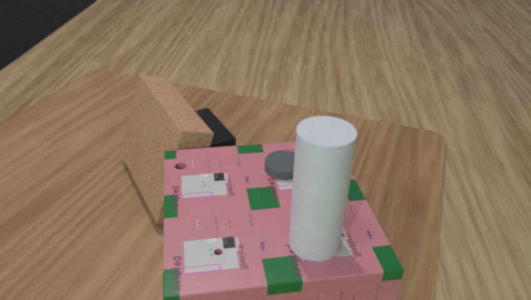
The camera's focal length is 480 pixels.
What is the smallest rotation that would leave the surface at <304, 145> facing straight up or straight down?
90 degrees.
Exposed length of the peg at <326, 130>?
7 cm.
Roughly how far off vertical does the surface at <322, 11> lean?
90 degrees.
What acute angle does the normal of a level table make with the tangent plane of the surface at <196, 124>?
71 degrees.
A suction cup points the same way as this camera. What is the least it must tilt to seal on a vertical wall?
33 degrees.
